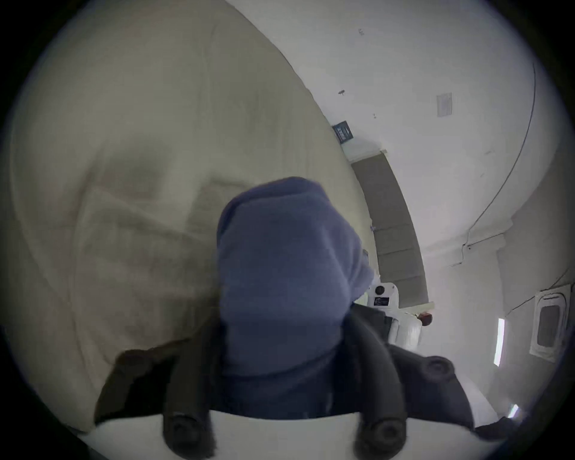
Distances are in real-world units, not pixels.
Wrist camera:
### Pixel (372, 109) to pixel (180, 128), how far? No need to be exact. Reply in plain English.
Roughly 1276 mm.

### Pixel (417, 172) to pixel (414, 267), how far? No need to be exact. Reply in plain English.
Roughly 1194 mm.

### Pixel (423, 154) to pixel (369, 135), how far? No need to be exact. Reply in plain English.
Roughly 639 mm.

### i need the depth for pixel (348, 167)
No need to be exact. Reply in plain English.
Around 954 mm.

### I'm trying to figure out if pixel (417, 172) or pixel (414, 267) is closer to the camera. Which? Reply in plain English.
That's pixel (414, 267).

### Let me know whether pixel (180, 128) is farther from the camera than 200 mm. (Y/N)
N

